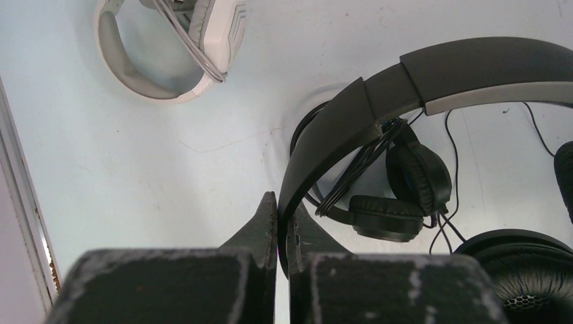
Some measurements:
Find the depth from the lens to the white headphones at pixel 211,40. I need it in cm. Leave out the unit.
34.7
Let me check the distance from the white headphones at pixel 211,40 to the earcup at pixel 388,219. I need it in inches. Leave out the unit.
12.1
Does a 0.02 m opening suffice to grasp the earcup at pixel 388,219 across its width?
No
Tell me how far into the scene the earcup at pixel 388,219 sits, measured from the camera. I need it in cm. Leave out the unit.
36.2
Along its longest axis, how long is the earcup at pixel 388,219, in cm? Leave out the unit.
8.8
